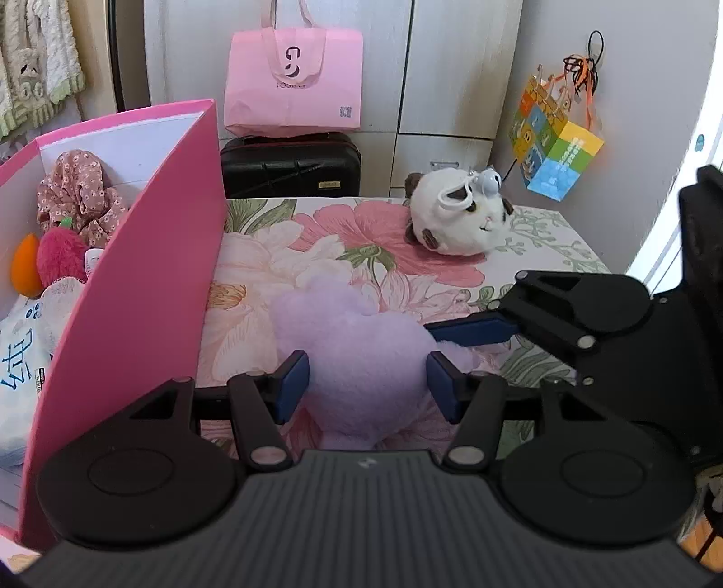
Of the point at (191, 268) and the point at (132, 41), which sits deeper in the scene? Probably the point at (132, 41).
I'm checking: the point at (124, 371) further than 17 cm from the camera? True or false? false
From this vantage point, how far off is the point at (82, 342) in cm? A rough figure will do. It's roughly 7 cm from the lens.
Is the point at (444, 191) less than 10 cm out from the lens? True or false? false
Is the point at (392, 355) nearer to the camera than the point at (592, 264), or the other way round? Pretty sure it's the point at (392, 355).
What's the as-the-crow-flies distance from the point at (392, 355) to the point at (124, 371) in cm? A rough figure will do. Estimated: 11 cm.
